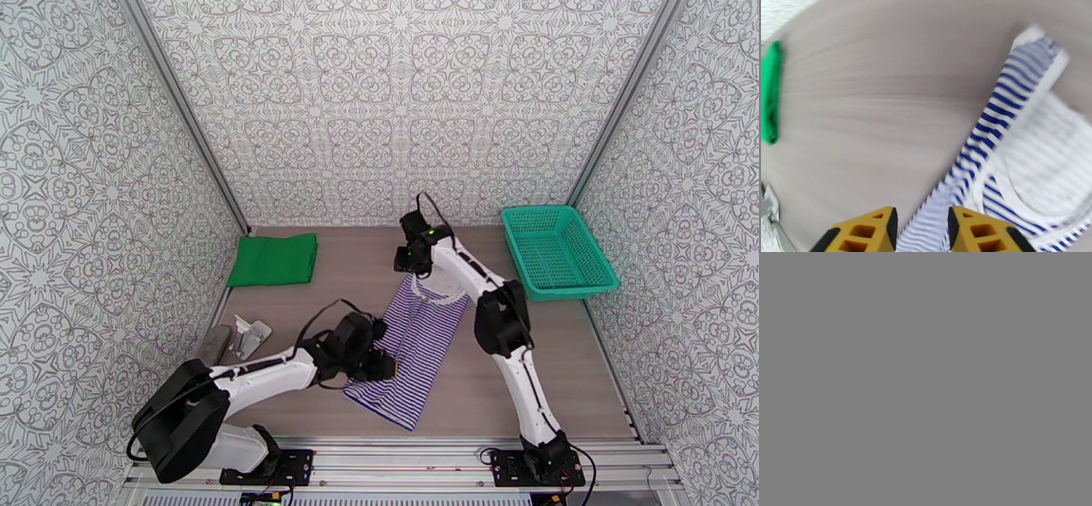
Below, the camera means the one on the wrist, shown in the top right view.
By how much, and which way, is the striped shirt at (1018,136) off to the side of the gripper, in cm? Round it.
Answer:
right: 8 centimeters
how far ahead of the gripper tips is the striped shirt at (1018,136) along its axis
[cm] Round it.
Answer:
6 centimeters
